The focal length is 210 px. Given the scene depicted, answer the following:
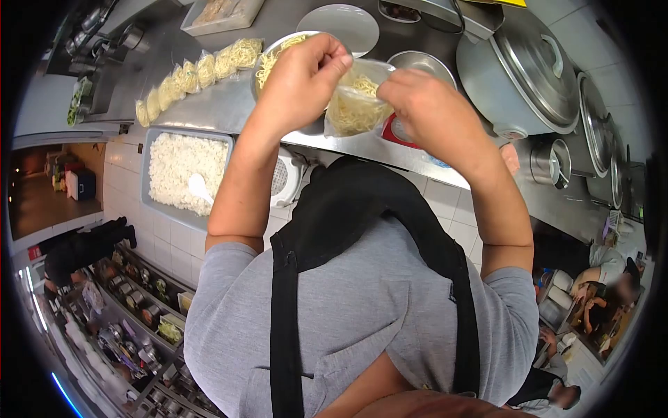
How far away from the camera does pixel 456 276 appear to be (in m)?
0.22

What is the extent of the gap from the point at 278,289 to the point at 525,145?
3.095 ft

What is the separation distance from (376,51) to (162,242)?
245.1 centimetres

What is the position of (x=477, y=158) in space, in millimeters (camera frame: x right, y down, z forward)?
(157, -52, 192)

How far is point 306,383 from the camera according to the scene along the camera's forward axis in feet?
0.42

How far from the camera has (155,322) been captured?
1.06 metres

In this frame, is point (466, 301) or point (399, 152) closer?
point (466, 301)

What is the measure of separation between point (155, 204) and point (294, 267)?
1126mm

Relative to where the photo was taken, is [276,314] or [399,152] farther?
[399,152]

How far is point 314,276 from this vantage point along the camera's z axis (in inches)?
8.45

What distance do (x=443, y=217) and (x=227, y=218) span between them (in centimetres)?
157.9

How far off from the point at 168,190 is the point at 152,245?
159.2 cm

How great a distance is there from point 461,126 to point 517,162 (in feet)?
2.10

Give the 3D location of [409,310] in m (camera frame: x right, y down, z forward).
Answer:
(0.074, 0.102, 0.183)

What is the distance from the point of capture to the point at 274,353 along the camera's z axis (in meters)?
0.15

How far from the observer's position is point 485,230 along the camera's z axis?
303 millimetres

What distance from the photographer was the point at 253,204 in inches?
11.93

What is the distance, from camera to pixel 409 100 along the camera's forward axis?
0.19m

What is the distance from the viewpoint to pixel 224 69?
0.54 meters

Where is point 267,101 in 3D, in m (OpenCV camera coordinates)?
(-0.068, -0.107, 0.193)
